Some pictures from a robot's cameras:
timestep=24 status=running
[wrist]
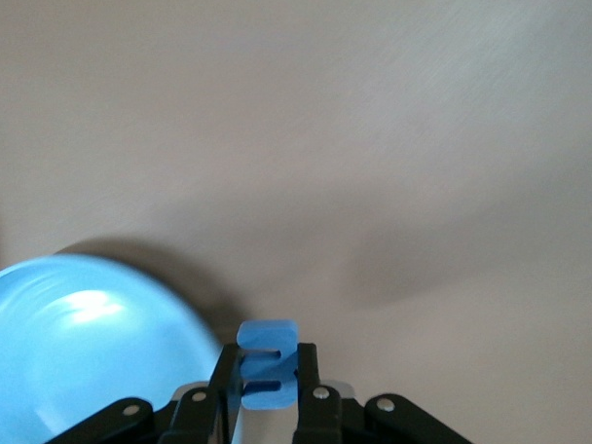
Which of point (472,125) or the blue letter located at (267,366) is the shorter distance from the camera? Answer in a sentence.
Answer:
The blue letter located at (267,366) is closer to the camera.
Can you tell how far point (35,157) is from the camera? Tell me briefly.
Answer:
239 mm, roughly.
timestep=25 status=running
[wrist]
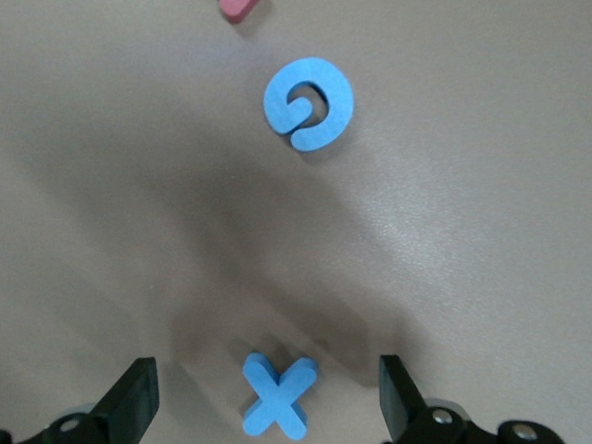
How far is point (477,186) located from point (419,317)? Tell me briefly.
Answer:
Just about 56 mm.
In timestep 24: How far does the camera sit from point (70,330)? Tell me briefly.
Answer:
Approximately 245 mm.
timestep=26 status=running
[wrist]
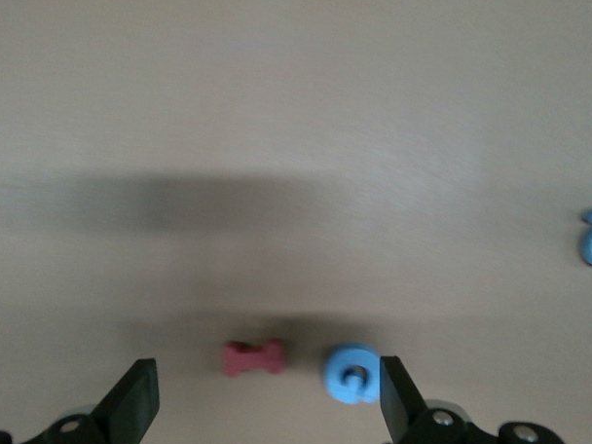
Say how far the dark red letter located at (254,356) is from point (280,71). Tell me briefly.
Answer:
approx 153 mm
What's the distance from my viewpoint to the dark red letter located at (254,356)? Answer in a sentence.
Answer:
That's 202 mm.
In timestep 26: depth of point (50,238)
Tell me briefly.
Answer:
Depth: 207 mm.
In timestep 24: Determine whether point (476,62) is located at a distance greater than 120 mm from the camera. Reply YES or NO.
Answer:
YES
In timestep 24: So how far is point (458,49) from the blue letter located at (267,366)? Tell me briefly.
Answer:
Roughly 187 mm in a straight line.
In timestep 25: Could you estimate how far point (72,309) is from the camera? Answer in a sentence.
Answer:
That's 150 mm.
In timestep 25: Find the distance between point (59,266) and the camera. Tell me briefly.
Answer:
Roughly 149 mm from the viewpoint.
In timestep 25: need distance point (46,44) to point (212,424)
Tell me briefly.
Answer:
Best guess: 163 mm.
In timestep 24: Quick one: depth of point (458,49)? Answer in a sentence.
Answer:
I'd say 201 mm.
